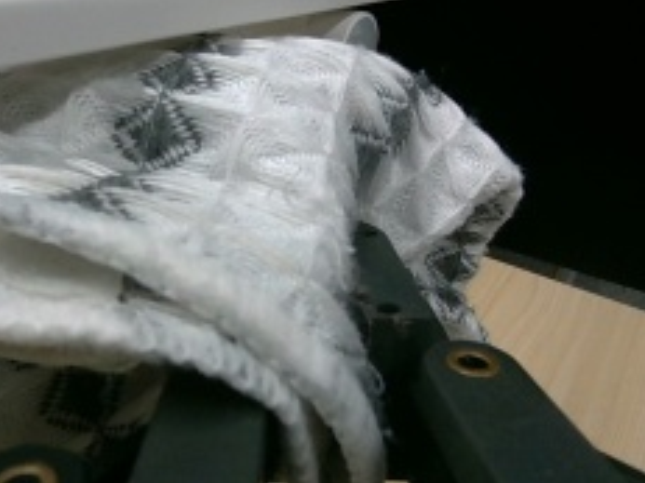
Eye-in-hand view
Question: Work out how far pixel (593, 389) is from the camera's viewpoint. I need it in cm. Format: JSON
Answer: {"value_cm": 42.3}

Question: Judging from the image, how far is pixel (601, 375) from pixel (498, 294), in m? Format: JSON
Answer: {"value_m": 0.093}

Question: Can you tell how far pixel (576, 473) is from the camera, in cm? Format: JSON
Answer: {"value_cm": 5.6}

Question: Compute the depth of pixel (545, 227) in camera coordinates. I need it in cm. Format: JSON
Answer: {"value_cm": 103.6}

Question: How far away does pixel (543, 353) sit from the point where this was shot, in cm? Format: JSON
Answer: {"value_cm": 44.6}

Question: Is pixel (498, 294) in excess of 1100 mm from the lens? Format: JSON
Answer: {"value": false}

